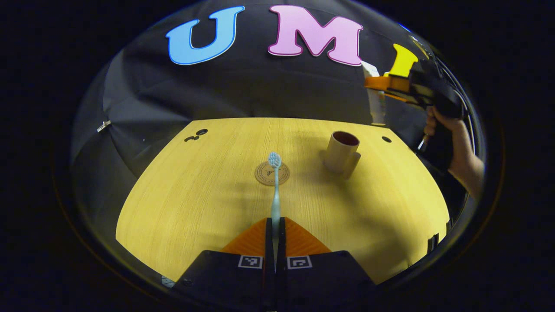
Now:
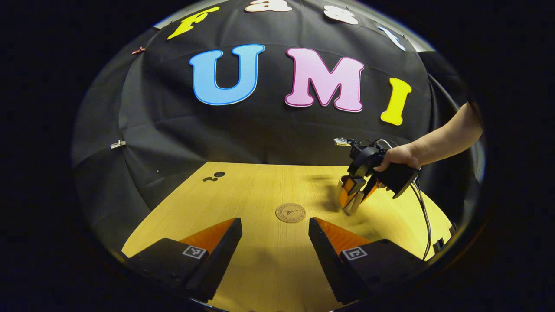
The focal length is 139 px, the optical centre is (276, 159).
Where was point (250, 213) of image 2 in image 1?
[227, 174]
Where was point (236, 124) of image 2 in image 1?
[216, 79]
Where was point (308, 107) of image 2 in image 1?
[297, 56]
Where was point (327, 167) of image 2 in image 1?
[320, 120]
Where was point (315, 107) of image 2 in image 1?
[305, 56]
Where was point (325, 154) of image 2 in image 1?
[318, 107]
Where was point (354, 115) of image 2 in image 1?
[352, 68]
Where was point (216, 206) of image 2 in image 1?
[193, 168]
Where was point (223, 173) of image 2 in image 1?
[206, 130]
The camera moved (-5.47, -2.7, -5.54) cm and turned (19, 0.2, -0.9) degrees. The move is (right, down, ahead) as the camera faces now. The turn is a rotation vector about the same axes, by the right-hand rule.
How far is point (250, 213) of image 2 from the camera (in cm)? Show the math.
In image 1: (227, 174)
Lens distortion: too large to triangulate
Depth by eye ≈ 35.9 cm
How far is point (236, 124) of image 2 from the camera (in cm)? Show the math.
In image 1: (216, 79)
Lens distortion: too large to triangulate
Depth by eye ≈ 55.9 cm
